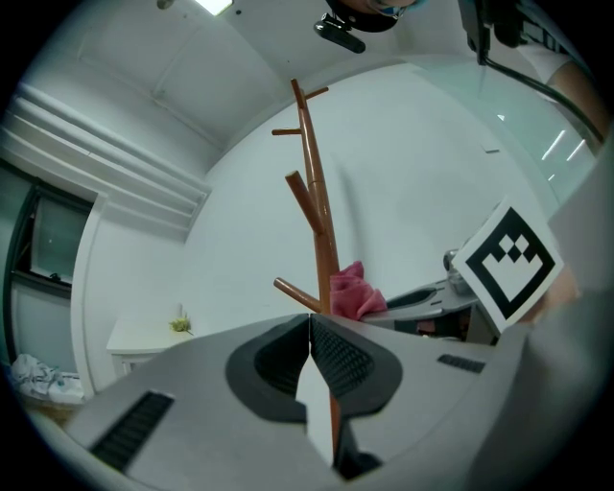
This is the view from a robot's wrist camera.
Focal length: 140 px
What is the distance between the pole at (317, 222) and the cloth at (354, 290), measured point to point? (Unit: cm) Round it. Answer: 10 cm
What's the distance from my viewpoint to the pole at (317, 222)? (Unit: cm) Round it. Answer: 19 cm
Quick one: depth of the cloth at (354, 290)? (Unit: cm) Round it. Answer: 16 cm
How far away does point (360, 245) sit from the point where this was shot? (Unit: cm) Round it. Answer: 44 cm
